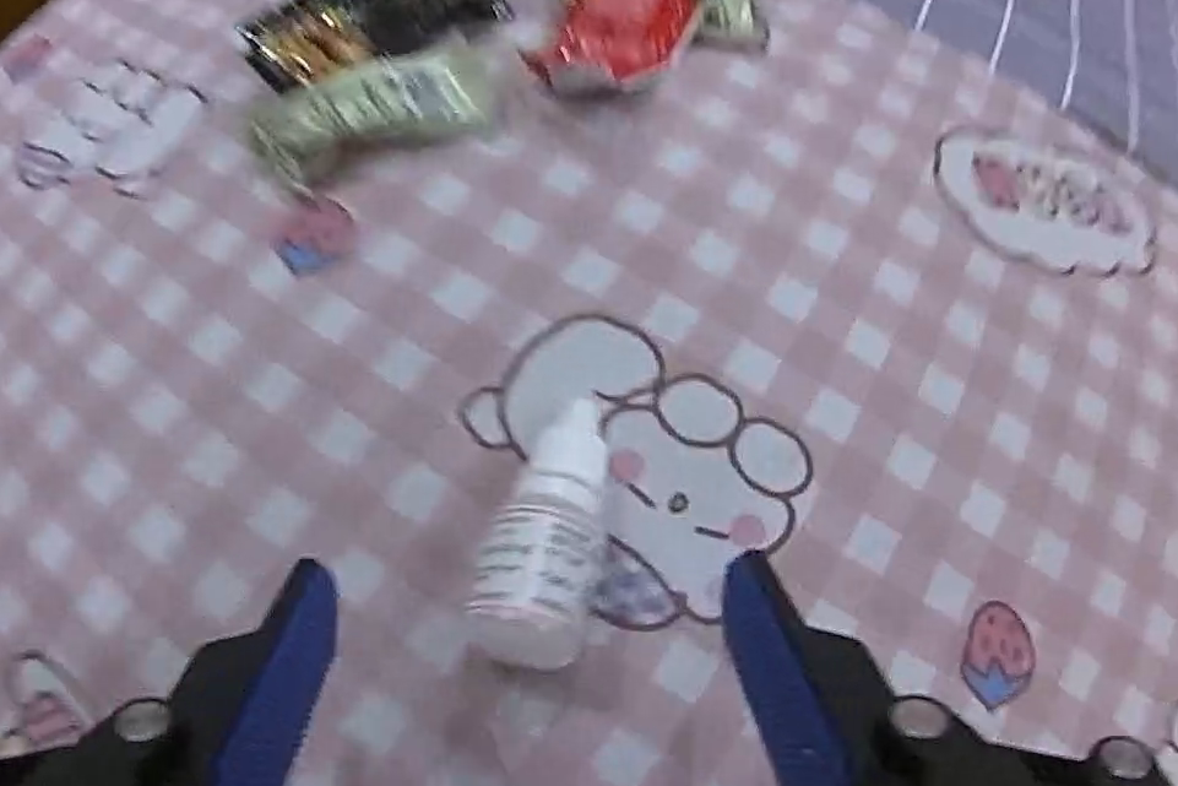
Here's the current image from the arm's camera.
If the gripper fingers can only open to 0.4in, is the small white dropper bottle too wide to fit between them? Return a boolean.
true
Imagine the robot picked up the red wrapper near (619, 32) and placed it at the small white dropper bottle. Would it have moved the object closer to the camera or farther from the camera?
closer
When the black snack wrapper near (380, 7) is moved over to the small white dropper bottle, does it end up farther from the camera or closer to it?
closer
